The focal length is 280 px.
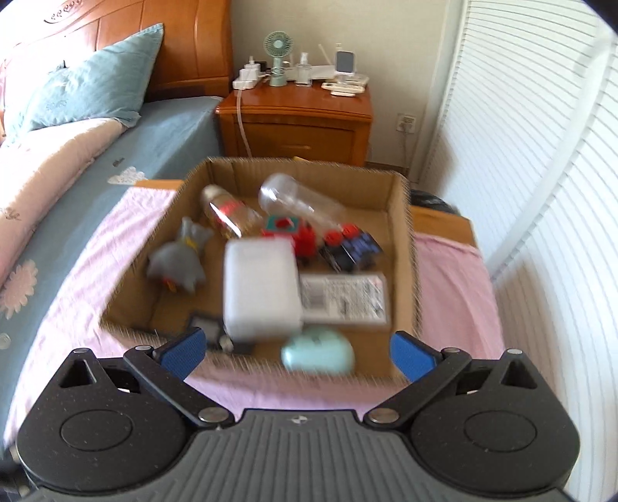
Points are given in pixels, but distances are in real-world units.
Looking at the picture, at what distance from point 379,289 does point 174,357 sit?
0.210 m

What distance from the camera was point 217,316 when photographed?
264mm

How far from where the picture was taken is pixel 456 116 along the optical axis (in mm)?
847

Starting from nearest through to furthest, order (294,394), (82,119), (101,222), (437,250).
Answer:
1. (294,394)
2. (437,250)
3. (101,222)
4. (82,119)

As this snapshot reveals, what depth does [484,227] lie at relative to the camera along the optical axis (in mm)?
674

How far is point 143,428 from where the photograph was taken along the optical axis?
0.047 meters

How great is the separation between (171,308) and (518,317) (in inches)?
23.28

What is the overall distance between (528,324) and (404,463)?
0.552 metres

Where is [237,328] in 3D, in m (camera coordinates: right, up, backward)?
(-0.049, -0.051, -0.220)

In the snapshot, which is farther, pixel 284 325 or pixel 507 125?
pixel 507 125

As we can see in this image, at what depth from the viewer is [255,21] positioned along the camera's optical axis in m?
0.805

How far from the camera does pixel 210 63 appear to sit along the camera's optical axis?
0.806 meters

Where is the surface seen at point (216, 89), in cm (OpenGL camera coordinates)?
(-30.0, 63.4, -87.2)

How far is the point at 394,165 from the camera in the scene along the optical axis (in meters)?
1.277

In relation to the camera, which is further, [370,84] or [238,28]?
[370,84]

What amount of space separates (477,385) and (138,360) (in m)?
0.110

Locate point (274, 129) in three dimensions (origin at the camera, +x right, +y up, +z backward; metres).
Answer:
(-0.075, 0.413, -0.813)

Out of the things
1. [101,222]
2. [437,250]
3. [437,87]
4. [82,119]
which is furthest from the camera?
[437,87]

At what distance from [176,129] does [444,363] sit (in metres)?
0.876

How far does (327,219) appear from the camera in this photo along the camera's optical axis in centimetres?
30.2

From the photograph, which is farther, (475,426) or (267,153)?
(267,153)

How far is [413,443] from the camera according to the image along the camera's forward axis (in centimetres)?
4.6

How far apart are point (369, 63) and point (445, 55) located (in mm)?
318
